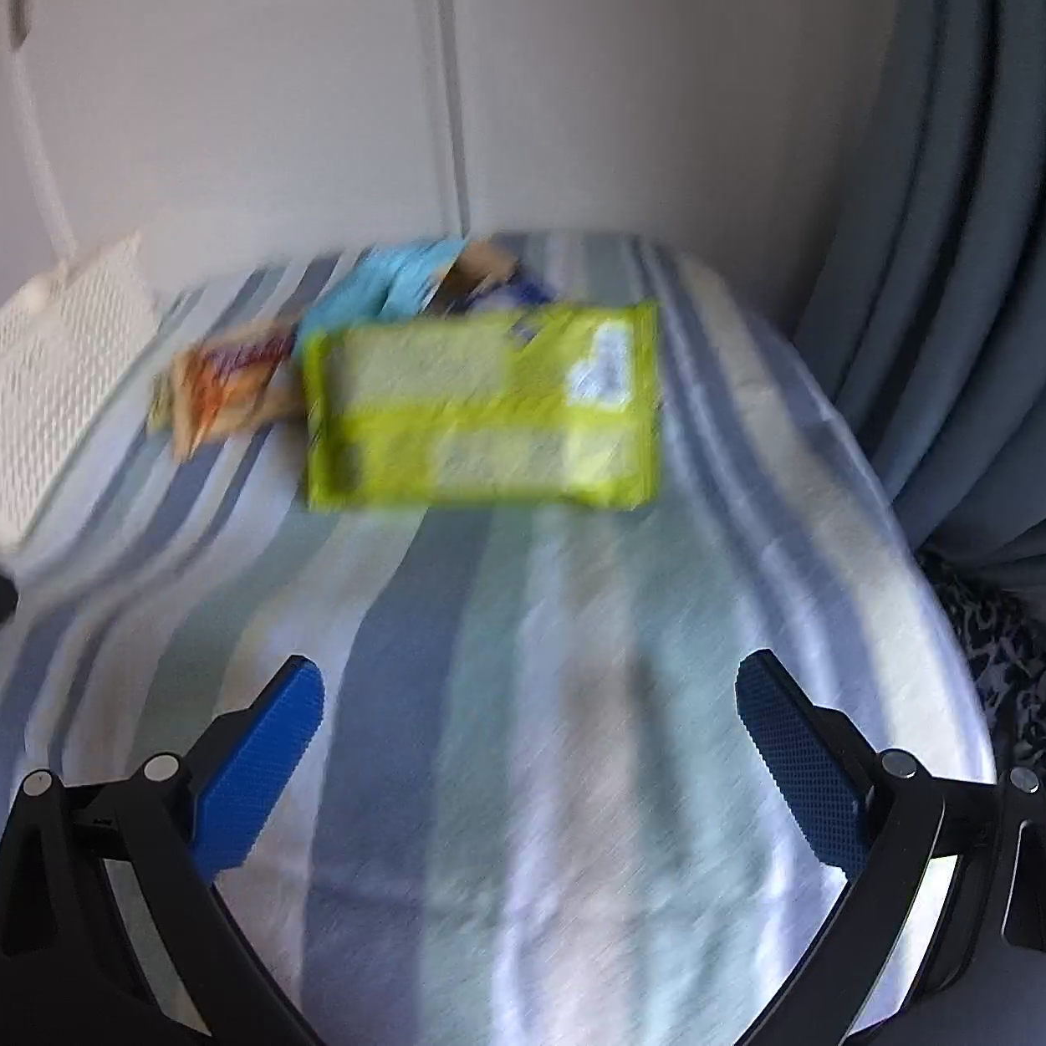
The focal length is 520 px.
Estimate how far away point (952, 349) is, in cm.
24.3
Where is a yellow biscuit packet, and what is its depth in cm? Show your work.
Pixel: (524, 405)
Edges: (480, 314), (483, 502)
Apparent size = sqrt((483 - 480)**2 + (502 - 314)**2) = 188 px
True size ~ 6.5 cm
Distance = focal length * true size / apparent size = 520 * 6.5 / 188 = 18.0 cm
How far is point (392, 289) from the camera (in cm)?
20.9
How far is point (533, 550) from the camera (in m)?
0.166
